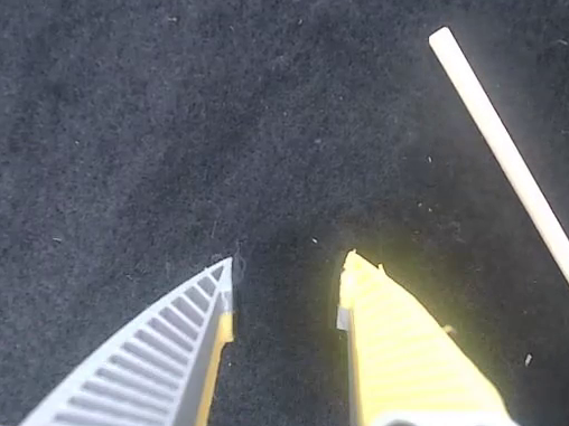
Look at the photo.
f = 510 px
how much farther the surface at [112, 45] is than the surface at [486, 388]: 4.8 centimeters
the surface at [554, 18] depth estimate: 13.9 centimeters
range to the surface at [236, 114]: 13.8 centimeters
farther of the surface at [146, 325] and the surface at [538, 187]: the surface at [538, 187]
